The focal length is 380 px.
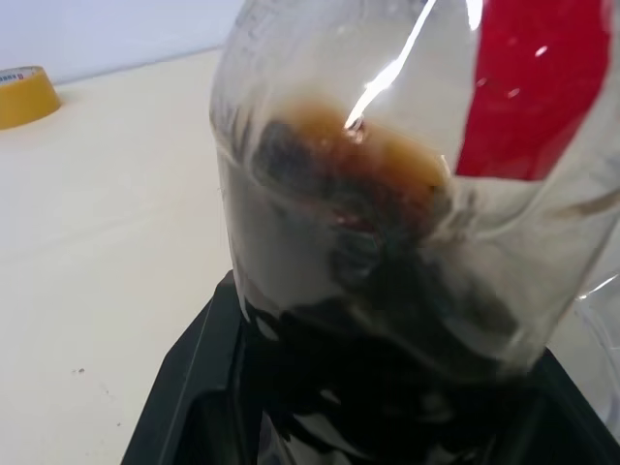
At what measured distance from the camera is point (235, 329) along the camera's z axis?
0.07m

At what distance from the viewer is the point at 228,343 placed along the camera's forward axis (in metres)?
0.07

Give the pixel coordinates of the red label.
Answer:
(534,87)

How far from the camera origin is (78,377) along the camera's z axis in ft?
0.50

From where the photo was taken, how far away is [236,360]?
2.56 inches

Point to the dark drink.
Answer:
[368, 299]

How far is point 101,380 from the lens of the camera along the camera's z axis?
0.15m
